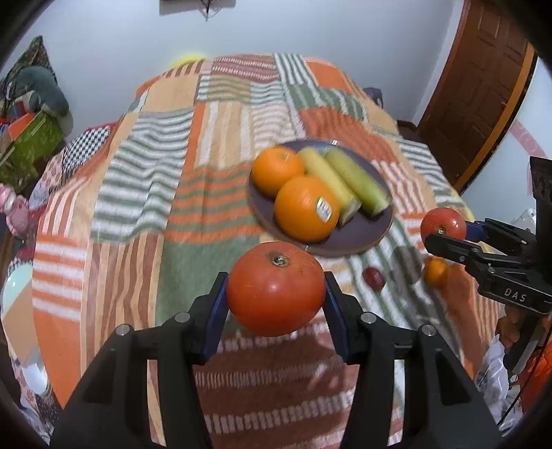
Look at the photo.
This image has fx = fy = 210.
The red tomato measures 5 cm across.
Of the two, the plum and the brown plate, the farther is the brown plate.
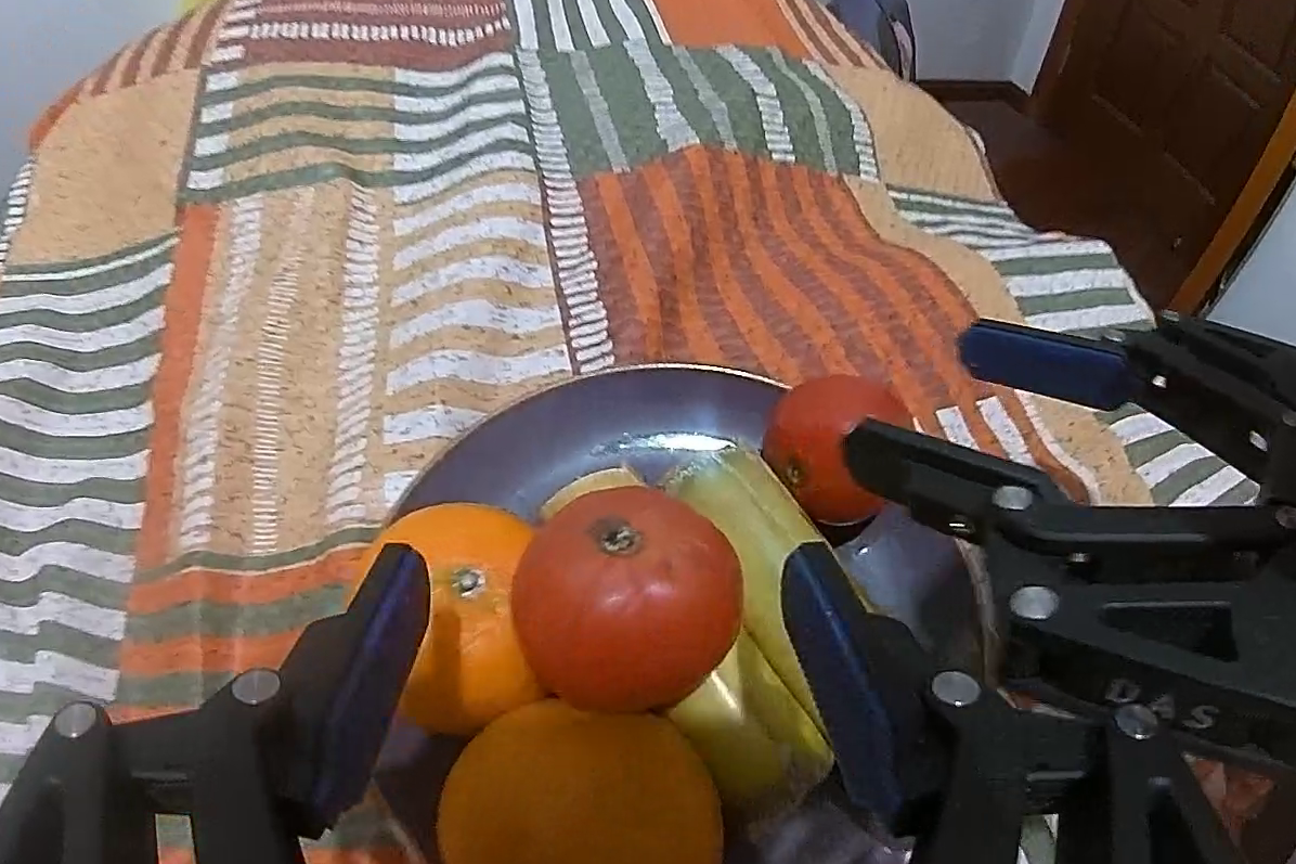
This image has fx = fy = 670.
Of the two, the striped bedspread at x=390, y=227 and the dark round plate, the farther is the striped bedspread.
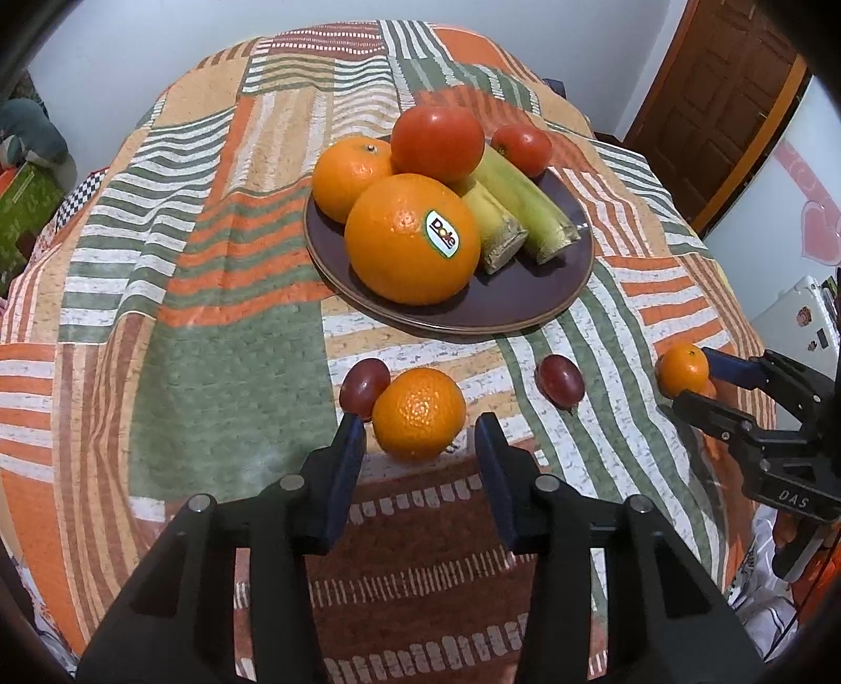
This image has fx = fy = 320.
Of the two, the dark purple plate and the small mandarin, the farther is the dark purple plate.
